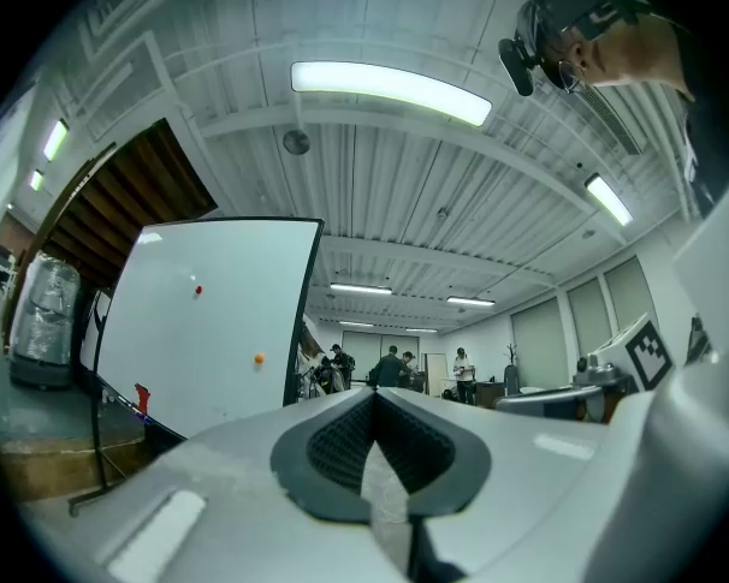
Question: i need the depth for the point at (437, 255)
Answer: ~2.52 m.

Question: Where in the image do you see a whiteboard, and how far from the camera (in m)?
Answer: (208, 321), 0.50 m

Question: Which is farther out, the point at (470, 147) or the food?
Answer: No food in view.

